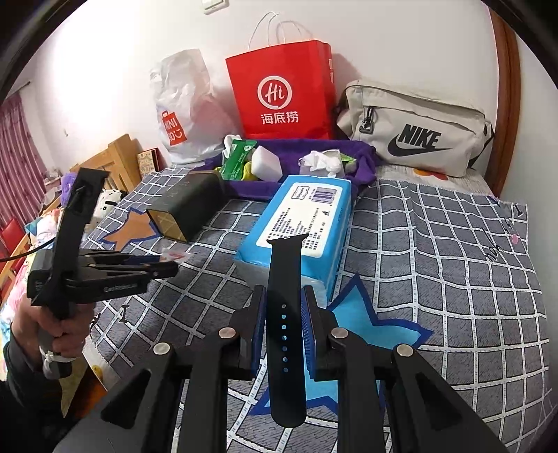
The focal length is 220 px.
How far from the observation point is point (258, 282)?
0.213 metres

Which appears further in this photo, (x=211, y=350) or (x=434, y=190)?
(x=434, y=190)

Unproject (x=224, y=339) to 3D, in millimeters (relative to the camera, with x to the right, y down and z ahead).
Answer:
(-22, 38, 72)

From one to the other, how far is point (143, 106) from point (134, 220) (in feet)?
2.188

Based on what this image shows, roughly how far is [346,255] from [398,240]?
0.073 meters

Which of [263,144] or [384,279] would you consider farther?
[263,144]

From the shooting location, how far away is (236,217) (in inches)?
13.23

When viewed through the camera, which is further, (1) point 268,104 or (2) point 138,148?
(2) point 138,148

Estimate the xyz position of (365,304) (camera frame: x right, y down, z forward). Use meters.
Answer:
(0.082, 0.067, 0.198)

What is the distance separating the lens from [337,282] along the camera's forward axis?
0.224 meters

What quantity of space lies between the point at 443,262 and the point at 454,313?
6.8 centimetres

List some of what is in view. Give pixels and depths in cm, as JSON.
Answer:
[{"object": "black watch strap", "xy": [284, 314], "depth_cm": 11.3}]

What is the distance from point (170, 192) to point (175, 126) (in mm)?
278

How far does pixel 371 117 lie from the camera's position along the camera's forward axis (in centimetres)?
37.3

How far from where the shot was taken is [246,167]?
38.8 centimetres

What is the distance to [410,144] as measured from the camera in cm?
35.3

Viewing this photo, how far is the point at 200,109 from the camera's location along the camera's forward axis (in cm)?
43.8

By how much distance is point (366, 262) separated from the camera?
0.778ft
